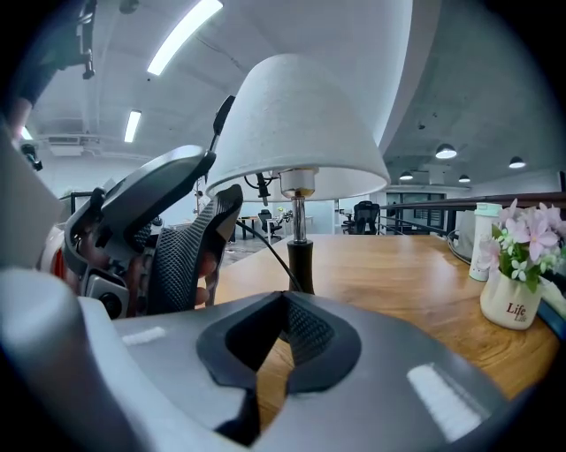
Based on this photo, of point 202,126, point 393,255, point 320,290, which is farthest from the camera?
point 202,126

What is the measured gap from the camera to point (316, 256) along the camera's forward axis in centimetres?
48.6

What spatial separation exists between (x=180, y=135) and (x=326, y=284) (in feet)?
17.074

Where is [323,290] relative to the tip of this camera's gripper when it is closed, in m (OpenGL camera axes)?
(0.092, -0.087, -0.161)

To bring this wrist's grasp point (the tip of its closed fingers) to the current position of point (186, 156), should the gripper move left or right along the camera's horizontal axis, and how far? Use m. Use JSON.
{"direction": "left", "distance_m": 0.049}

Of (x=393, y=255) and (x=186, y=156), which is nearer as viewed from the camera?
(x=186, y=156)

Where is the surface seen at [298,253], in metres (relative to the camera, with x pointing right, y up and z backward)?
(0.018, -0.034, -0.159)

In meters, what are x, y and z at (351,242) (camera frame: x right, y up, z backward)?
(0.354, -0.088, -0.653)

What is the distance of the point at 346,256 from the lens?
45.7 centimetres

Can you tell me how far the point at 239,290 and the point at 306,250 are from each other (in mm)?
216

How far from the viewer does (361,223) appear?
2.506 meters

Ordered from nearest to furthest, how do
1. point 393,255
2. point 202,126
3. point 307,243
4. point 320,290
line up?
point 307,243 < point 320,290 < point 393,255 < point 202,126

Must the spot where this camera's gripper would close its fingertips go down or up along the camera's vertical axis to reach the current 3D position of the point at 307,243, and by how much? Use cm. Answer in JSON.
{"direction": "up", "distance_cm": 3.1}

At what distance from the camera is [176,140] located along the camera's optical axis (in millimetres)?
3238

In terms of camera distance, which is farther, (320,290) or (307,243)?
(320,290)

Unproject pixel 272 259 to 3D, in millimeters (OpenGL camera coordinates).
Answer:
(-40, -125, -484)

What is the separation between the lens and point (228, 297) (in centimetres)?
25.0

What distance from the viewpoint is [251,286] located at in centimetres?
29.9

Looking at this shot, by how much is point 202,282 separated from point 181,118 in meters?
4.368

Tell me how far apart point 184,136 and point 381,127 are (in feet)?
16.686

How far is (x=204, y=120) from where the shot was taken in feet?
8.926

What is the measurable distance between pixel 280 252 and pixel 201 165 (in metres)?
0.510

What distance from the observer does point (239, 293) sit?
268 mm

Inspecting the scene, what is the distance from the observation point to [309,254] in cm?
16.2

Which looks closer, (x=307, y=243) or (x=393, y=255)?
(x=307, y=243)

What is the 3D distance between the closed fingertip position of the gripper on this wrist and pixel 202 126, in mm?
4643

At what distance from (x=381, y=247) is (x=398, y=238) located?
24.8 cm
